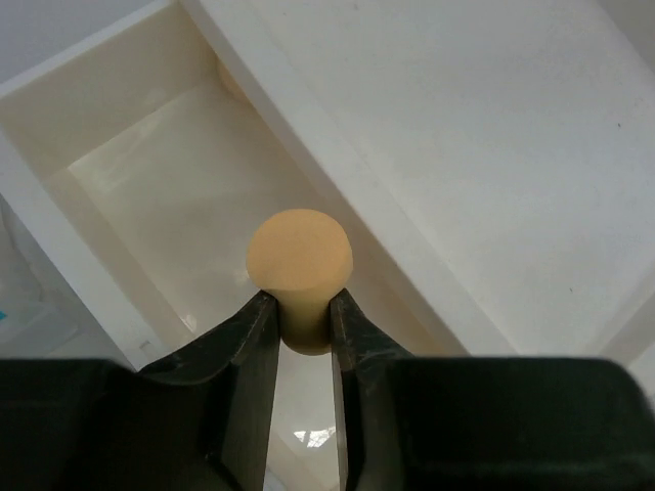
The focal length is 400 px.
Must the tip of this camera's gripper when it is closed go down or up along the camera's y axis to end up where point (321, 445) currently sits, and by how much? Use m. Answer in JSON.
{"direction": "down", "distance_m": 0.094}

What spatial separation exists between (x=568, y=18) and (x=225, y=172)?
195 millimetres

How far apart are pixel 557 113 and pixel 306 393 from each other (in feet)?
0.633

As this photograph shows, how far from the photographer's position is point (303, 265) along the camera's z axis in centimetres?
12.4

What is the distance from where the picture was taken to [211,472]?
0.072m

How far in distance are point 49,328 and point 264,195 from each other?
0.761 feet

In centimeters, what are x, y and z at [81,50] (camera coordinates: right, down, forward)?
(-9.8, -8.2, 16.4)

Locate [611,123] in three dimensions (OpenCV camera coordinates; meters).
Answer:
(0.141, -0.061, 0.192)

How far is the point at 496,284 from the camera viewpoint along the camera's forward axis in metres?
0.165

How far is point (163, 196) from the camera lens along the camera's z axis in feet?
0.741

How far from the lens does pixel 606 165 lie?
0.187m

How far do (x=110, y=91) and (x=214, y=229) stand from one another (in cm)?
8.5

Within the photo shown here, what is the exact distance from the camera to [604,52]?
0.199 meters

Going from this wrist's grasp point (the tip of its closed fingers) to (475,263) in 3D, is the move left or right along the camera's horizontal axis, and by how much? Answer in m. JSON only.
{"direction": "right", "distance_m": 0.069}

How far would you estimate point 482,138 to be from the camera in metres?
0.177

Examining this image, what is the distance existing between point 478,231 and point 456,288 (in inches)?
1.24

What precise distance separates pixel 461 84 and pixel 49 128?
7.47 inches

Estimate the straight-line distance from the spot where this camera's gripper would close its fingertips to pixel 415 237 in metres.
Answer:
0.046

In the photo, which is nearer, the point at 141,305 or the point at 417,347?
the point at 141,305

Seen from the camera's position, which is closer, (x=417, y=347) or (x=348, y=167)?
(x=348, y=167)

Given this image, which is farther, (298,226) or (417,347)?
(417,347)

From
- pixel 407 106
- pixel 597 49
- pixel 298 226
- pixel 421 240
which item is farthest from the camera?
pixel 597 49

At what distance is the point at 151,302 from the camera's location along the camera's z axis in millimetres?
199

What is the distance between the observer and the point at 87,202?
0.219 m

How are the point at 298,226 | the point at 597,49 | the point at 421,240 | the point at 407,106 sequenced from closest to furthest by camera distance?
the point at 298,226 < the point at 421,240 < the point at 407,106 < the point at 597,49

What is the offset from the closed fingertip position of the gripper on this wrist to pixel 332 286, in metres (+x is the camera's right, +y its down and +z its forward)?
(0.009, -0.005, -0.025)

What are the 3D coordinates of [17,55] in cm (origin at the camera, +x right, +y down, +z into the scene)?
(-28.6, -18.3, 37.6)
